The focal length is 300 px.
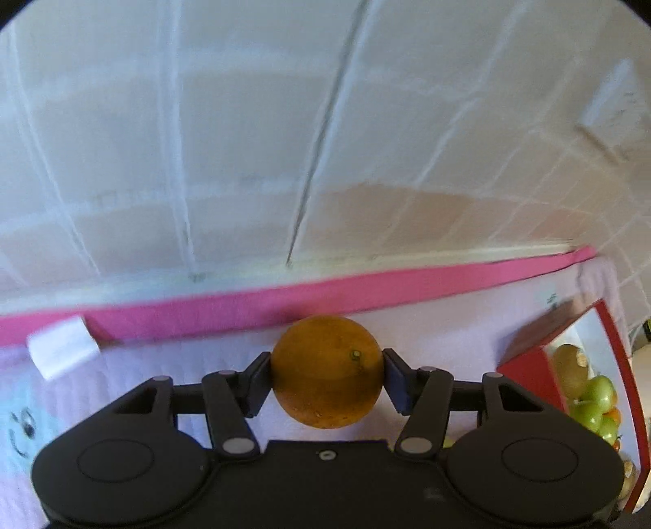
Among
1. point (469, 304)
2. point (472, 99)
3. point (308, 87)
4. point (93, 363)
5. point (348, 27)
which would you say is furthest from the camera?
point (469, 304)

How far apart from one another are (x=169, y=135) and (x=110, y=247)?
9.5 cm

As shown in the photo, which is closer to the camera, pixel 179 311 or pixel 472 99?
pixel 472 99

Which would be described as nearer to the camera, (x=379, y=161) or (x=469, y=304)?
(x=379, y=161)

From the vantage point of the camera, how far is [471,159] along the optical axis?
0.188 metres

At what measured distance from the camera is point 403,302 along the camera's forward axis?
0.891 feet

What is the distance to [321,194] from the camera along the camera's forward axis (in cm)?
18.6

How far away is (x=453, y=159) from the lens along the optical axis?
7.26 inches

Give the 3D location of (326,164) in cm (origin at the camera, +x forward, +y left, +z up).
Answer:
(16.5, 0.2, 6.8)

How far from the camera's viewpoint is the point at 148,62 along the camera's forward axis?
82mm

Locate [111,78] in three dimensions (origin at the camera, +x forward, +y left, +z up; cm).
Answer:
(8.0, 9.1, 8.5)

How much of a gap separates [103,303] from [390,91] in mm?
234

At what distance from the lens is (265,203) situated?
0.180m

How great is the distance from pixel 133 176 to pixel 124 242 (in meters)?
0.057

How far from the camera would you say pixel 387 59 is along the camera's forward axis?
0.370ft

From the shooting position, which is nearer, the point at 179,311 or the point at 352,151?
the point at 352,151

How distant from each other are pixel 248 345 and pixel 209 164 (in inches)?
5.30

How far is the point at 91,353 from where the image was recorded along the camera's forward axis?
16.8cm

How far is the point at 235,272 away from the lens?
9.03 inches

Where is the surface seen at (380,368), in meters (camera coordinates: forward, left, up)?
(0.130, -0.023, -0.037)

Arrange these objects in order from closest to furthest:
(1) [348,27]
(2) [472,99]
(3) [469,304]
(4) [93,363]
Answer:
(1) [348,27] → (2) [472,99] → (4) [93,363] → (3) [469,304]

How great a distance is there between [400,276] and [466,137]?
0.136 meters

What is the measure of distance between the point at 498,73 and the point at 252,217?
0.583 feet
